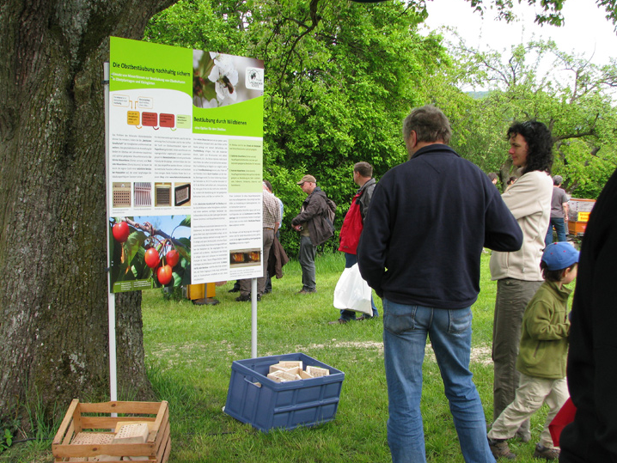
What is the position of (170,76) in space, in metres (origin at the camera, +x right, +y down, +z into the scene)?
(-0.89, -0.99, 3.67)

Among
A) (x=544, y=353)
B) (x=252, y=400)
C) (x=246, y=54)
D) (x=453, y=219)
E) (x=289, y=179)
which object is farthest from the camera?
(x=289, y=179)

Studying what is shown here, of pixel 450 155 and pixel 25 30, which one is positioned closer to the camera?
pixel 450 155

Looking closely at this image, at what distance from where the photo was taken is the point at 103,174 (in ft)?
12.6

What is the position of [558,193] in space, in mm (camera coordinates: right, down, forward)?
(5524, -837, 12700)

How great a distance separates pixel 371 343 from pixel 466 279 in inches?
154

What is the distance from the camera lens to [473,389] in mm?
3010

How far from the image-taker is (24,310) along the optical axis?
3.68 m

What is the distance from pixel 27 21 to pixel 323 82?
47.1 ft

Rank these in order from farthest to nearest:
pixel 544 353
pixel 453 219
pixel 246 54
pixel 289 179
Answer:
pixel 289 179, pixel 246 54, pixel 544 353, pixel 453 219

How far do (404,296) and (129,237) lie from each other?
1755 millimetres

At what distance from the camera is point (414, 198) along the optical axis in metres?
2.82

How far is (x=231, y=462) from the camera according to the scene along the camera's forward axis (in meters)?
3.51

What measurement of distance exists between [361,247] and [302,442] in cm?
160

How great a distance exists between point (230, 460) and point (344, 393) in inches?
58.8

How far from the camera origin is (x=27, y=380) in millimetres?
3695

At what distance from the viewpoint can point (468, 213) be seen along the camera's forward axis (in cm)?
287

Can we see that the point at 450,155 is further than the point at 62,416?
No

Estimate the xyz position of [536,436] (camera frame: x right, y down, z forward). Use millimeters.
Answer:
(1554, 1399, 3909)

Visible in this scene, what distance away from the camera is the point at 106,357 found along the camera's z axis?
3908mm

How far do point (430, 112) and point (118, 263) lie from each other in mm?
2048

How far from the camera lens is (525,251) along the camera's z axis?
3.57m

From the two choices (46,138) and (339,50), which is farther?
(339,50)
